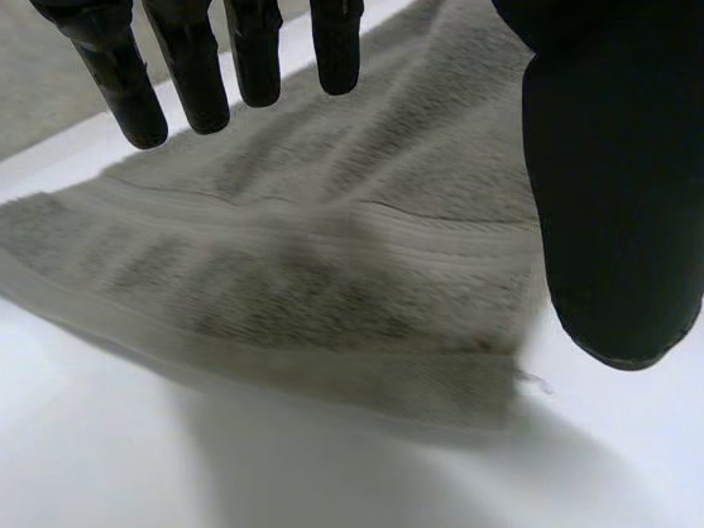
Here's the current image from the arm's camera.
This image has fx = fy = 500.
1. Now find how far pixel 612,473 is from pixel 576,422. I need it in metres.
0.020 m
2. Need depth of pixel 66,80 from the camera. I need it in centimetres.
62.2 cm from the camera.
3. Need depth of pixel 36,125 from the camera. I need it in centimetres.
Around 62.1 cm.
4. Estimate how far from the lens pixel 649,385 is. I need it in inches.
It's roughly 7.5 in from the lens.
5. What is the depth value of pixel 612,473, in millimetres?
Somewhere near 172 mm.
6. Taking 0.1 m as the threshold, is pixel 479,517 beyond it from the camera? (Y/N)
Y.
